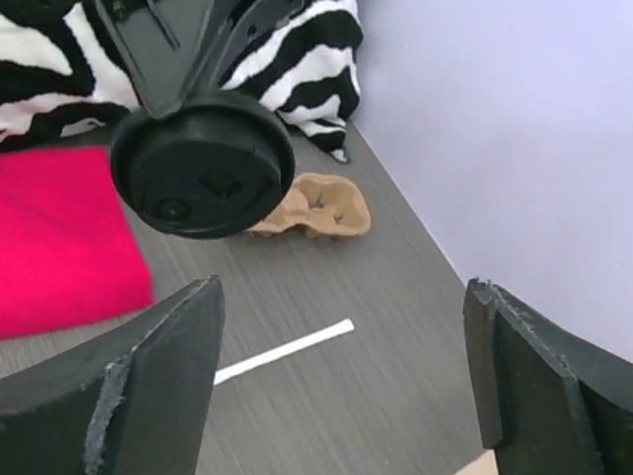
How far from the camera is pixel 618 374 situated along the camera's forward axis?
85 mm

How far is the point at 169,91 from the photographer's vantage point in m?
0.264

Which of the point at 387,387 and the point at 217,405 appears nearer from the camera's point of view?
the point at 217,405

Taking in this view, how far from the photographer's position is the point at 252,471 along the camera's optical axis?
58.5 cm

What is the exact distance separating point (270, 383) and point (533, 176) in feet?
1.338

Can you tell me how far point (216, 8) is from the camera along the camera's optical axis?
0.927ft

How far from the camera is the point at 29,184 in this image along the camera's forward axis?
25.85 inches

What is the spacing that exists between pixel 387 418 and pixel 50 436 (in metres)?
0.642

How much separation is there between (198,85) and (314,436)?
456mm

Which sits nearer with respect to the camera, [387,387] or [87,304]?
[87,304]

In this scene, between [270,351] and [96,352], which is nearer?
[96,352]

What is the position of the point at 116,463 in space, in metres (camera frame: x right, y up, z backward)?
(-0.029, -0.033, -0.090)

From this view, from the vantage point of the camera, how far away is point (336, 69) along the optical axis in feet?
2.857

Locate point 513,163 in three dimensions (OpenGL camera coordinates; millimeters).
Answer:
(256, 96, -753)

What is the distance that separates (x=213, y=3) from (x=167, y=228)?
0.359ft

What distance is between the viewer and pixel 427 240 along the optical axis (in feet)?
2.909

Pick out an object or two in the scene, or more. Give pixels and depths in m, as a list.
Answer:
- tan moulded-pulp carrier (313,207): 0.820 m

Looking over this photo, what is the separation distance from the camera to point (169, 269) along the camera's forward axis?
0.688m
